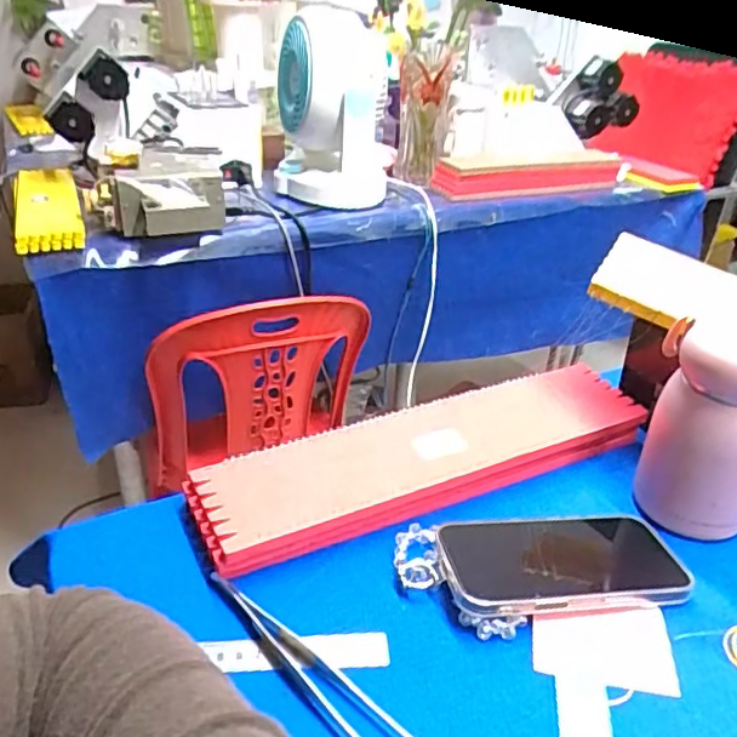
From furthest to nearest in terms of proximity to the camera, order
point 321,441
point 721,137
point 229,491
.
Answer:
point 721,137
point 321,441
point 229,491

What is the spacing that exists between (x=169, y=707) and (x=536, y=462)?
348mm

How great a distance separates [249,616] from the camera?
0.39 m

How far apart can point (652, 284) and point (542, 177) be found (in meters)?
0.74

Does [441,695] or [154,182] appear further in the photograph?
[154,182]

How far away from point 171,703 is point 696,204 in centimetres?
142.7

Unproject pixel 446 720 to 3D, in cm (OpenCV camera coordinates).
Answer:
(4.0, 18.1, 35.5)

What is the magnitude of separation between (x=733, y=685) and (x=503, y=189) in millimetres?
954

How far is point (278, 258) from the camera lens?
1079 mm

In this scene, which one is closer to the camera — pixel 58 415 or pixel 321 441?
pixel 321 441

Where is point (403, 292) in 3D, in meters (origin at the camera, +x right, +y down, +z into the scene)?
(0.060, -0.133, 1.208)

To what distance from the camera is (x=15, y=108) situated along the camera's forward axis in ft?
5.53

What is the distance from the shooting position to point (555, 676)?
37.6cm

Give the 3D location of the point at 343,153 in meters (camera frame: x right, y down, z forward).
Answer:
(-0.039, -0.340, 1.088)

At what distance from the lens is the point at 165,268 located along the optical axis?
3.301 feet

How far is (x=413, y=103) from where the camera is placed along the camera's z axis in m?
1.25

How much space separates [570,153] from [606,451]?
1010 mm

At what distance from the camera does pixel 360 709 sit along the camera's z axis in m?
0.35

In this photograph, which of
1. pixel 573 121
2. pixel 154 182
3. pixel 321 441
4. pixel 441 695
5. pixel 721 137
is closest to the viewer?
pixel 441 695

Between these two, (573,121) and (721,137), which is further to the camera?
(721,137)

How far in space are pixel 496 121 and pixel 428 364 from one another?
46.5 cm

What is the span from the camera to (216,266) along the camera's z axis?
1.04 meters

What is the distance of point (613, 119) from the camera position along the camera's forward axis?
4.651ft
